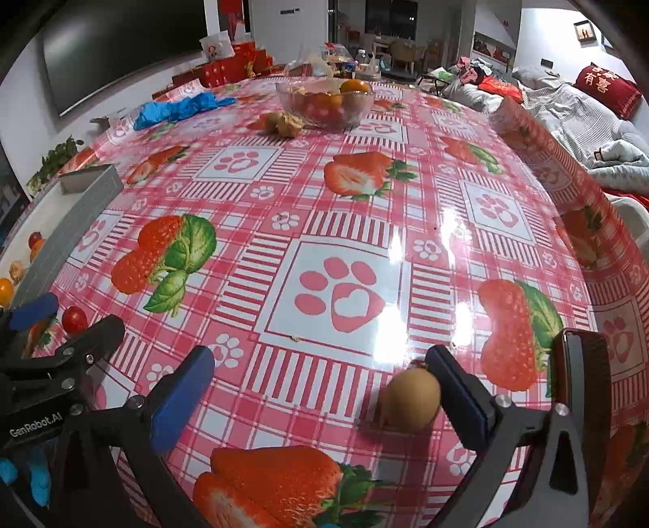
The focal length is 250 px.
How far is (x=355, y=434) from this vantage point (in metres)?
0.092

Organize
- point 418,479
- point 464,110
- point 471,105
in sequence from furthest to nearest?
point 471,105
point 464,110
point 418,479

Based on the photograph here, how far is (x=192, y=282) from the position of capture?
0.139 meters

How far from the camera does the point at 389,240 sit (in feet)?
0.511

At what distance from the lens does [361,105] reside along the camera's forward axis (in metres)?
0.234

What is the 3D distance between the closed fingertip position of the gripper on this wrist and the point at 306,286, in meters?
0.033

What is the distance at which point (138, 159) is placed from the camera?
26.1 cm

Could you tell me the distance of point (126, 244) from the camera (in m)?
0.160

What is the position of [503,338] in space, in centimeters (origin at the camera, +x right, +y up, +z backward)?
(10.9, -3.5, -11.4)

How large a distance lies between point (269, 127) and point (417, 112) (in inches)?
10.16

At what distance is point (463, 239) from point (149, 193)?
286 mm

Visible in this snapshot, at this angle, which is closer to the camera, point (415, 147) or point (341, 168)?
point (341, 168)

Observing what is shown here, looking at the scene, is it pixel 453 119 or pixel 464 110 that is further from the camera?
pixel 464 110

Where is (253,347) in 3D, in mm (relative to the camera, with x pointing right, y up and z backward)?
(-32, -34, -117)

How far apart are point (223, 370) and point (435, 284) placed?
0.126 m

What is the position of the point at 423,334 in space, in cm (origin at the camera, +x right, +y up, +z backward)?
(5.5, -2.9, -11.9)

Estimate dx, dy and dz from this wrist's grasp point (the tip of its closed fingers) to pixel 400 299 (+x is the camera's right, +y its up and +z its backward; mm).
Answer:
(44, 24, -2)

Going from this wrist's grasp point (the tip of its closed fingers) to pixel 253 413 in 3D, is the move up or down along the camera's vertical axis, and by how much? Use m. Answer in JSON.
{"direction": "down", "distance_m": 0.024}

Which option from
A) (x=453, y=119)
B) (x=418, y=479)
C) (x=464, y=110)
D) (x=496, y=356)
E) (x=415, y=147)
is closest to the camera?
(x=418, y=479)

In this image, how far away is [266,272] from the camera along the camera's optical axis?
14.2 cm

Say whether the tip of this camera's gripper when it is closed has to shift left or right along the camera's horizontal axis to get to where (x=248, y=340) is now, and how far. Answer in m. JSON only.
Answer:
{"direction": "left", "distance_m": 0.036}

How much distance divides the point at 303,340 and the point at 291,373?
1.8 cm

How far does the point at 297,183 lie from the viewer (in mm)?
193

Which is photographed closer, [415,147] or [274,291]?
[274,291]

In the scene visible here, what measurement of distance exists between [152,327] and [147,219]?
110 millimetres

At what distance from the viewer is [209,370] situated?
3.90 inches

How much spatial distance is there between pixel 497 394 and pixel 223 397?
14.0cm
